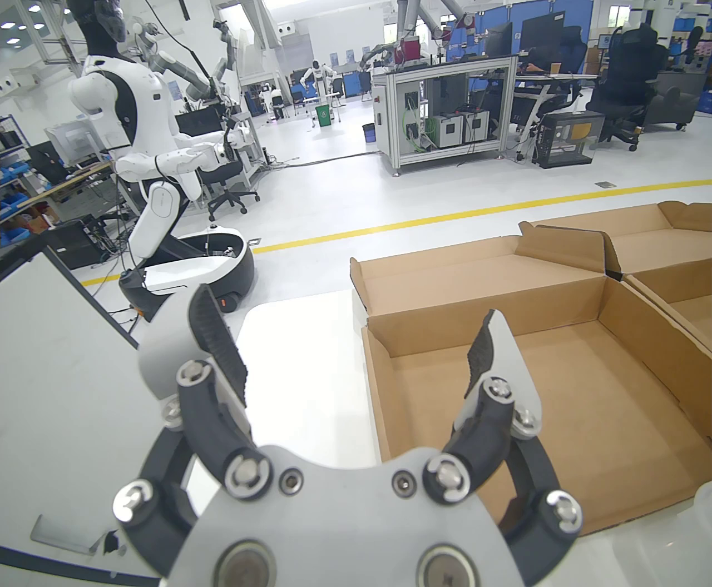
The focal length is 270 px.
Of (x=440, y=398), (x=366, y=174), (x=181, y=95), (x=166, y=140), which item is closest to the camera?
(x=440, y=398)

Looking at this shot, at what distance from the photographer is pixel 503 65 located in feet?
7.23

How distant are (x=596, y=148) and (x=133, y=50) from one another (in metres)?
4.83

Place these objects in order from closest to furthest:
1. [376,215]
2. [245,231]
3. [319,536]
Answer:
[319,536]
[376,215]
[245,231]

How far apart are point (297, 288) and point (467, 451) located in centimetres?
162.0

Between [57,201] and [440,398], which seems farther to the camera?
[57,201]

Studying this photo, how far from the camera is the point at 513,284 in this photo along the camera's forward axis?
1.136 feet

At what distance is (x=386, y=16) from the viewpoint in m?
4.68

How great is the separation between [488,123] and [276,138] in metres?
4.04

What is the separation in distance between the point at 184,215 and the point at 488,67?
3414 mm

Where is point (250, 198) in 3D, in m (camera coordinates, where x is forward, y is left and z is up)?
(3.044, 1.110, 1.138)

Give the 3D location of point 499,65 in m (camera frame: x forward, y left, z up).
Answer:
(2.207, -1.349, 2.051)

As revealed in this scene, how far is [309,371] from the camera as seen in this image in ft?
1.23

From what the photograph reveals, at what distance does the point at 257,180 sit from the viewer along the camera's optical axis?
348.6cm

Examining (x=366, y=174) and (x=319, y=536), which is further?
(x=366, y=174)

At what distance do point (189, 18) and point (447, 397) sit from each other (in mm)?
5642

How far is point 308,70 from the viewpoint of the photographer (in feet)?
16.17

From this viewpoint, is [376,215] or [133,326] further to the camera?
[376,215]

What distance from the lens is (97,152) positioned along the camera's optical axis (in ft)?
10.35

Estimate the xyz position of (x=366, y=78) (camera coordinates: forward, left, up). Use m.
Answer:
(5.564, -0.420, 4.725)

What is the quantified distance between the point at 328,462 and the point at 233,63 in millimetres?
4713

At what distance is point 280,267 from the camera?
1869 mm

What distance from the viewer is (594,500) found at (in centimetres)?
20.4
